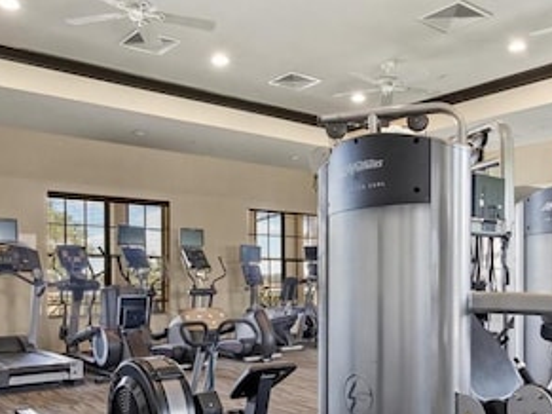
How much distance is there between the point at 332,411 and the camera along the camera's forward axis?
94.8 inches

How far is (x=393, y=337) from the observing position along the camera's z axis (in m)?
2.18

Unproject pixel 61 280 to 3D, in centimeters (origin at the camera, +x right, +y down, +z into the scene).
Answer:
(-279, 98, 836)

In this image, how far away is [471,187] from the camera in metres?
2.25

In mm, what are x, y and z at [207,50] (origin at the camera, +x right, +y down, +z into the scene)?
(-710, -1624, 6988)

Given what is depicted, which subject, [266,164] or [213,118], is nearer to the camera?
[213,118]

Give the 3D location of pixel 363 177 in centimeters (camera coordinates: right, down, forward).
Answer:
(32, -10, 233)

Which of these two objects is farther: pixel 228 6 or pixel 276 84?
pixel 276 84

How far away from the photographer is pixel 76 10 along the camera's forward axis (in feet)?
20.0

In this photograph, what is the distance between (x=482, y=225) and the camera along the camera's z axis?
2.31 metres

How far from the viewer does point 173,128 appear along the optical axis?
8.67m

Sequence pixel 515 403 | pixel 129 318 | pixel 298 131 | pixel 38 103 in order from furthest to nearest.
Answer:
pixel 298 131 > pixel 38 103 > pixel 129 318 > pixel 515 403

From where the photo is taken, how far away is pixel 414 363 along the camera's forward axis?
6.96 feet

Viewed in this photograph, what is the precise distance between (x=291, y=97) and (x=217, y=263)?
317cm

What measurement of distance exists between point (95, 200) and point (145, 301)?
3982 millimetres

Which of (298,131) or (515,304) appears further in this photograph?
(298,131)

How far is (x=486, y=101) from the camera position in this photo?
325 inches

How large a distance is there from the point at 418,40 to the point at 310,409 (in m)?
3.88

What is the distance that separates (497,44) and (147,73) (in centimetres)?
397

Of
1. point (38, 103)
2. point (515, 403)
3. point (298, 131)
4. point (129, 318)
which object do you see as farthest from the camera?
point (298, 131)

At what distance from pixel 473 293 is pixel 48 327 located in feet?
25.9

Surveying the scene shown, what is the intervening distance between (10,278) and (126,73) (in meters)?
3.13

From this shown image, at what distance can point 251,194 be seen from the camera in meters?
11.1
